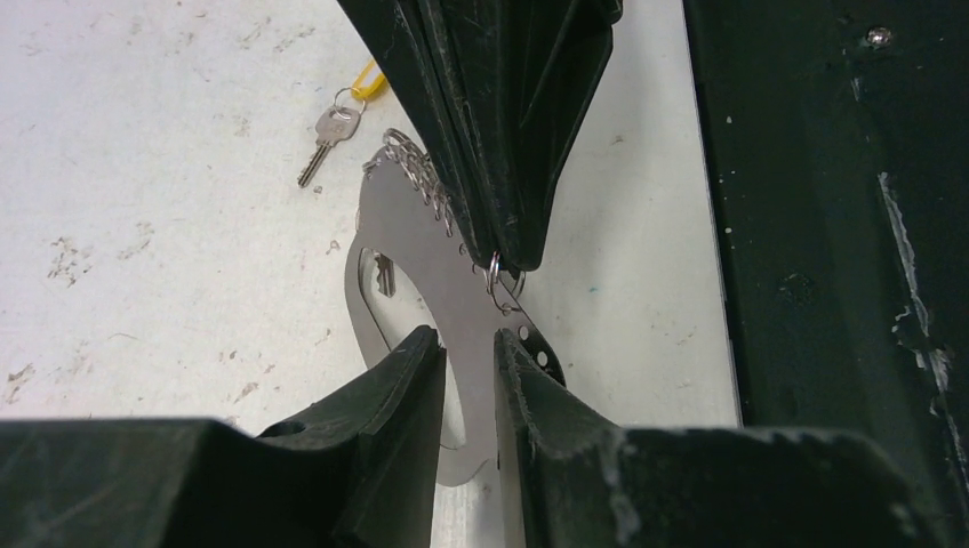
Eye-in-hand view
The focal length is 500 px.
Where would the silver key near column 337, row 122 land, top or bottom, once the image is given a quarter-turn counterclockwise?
bottom
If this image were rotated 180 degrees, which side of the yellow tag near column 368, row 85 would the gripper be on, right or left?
left
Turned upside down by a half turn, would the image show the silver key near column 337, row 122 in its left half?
no
